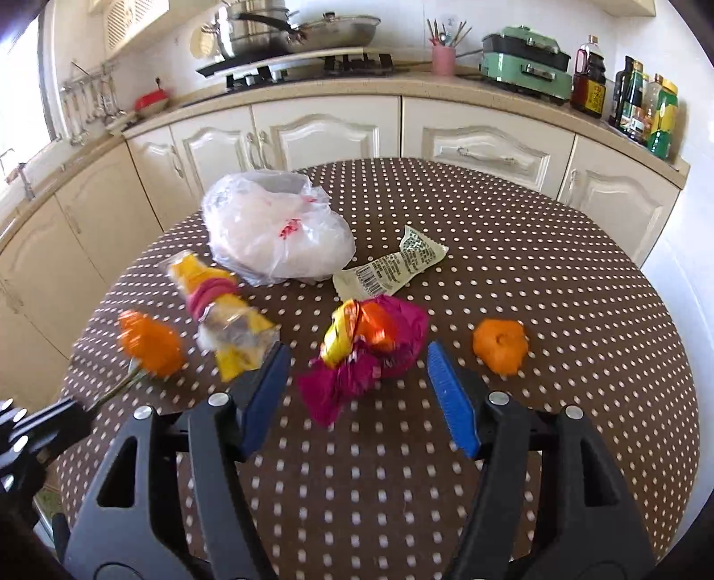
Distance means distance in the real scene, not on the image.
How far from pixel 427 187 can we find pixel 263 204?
0.578 ft

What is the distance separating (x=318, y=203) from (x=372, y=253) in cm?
5.5

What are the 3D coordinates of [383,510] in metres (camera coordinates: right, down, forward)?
(0.011, 0.104, 0.089)

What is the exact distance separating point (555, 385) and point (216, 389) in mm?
196

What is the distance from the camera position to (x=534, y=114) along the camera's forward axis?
41.8cm

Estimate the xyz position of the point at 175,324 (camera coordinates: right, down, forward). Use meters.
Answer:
(-0.131, 0.035, 0.163)

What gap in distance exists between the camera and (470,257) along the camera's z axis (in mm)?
199

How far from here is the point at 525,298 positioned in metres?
0.17

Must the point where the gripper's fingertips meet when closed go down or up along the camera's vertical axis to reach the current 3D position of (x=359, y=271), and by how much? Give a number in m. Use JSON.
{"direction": "up", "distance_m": 0.039}

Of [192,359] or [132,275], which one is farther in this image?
[132,275]

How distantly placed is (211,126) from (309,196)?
0.75m

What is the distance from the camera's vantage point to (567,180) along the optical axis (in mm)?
481

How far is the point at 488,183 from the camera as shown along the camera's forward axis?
0.29m

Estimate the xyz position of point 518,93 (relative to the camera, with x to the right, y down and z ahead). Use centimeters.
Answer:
(38.6, -44.2, 47.9)

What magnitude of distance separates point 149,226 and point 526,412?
1.54m

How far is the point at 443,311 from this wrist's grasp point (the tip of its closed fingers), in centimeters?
6.5

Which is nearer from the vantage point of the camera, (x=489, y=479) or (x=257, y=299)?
(x=489, y=479)

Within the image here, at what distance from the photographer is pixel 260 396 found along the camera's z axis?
0.261 ft

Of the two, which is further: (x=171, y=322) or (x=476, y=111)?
(x=476, y=111)

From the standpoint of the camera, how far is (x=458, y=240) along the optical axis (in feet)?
0.70

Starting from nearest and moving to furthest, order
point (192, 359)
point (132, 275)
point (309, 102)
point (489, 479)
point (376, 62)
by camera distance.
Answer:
1. point (489, 479)
2. point (192, 359)
3. point (132, 275)
4. point (309, 102)
5. point (376, 62)

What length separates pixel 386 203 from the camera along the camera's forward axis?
0.26 metres

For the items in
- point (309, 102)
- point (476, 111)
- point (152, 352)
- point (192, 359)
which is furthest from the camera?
point (309, 102)

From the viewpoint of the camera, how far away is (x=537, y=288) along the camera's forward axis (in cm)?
17.4

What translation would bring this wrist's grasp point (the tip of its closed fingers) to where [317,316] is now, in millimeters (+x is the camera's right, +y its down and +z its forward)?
(-27, -11, 39)

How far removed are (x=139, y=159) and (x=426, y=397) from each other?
55.00 inches

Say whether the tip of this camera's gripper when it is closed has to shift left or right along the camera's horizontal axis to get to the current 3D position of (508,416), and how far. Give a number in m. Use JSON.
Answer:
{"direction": "right", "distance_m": 0.041}
